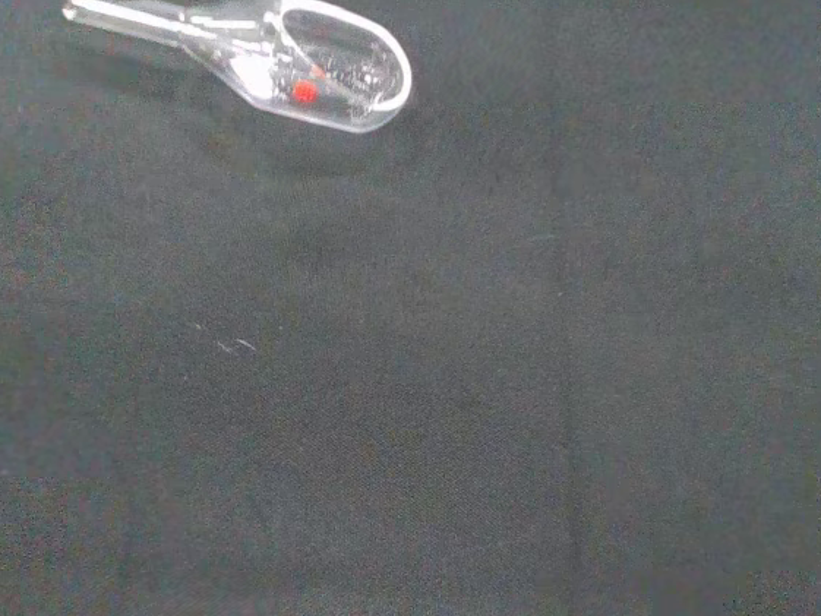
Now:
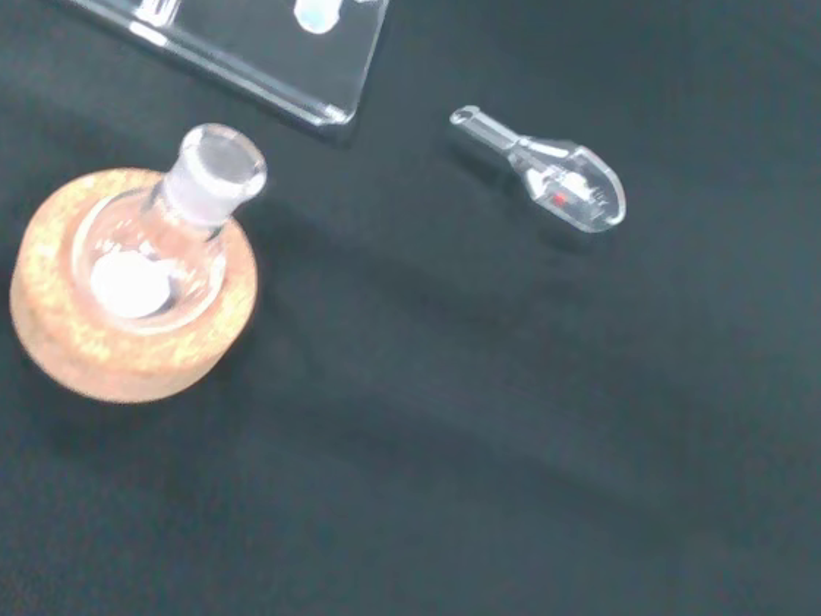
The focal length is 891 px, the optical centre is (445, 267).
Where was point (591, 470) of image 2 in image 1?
[386, 547]
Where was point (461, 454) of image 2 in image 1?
[100, 602]
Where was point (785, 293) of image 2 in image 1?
[751, 134]
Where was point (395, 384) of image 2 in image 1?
out of view
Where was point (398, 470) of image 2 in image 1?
out of view
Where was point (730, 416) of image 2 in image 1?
[663, 367]
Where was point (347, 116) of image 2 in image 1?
out of view
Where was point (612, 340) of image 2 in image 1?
[422, 301]
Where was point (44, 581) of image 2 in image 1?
out of view
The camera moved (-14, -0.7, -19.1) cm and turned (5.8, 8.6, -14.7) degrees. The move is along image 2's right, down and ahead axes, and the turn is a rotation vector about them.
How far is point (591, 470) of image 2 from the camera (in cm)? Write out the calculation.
In image 1: (386, 547)
Lens distortion: small
Without the rotation = (386, 547) rotated by (-5.8, -8.6, 14.7) degrees = (159, 615)
Disparity in x = 159 - 591 = -432 px
Pixels from centre = 159 - 445 = -286 px
Depth = (focal length * move right - pixels from centre * move ahead) / disparity = (891 * (-14) - (-286) * (-19.1)) / (-432) = (-12474 - 5462.6) / (-432) = -17936.6 / (-432) = 41.5 cm
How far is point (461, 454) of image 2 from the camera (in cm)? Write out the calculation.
In image 1: (100, 602)
Lens distortion: small
Without the rotation = (100, 602) rotated by (-5.8, -8.6, 14.7) degrees = (-181, 610)
Disparity in x = -181 - 461 = -642 px
Pixels from centre = -181 - 445 = -626 px
Depth = (focal length * move right - pixels from centre * move ahead) / disparity = (891 * (-14) - (-626) * (-19.1)) / (-642) = (-12474 - 11956.6) / (-642) = -24430.6 / (-642) = 38.1 cm
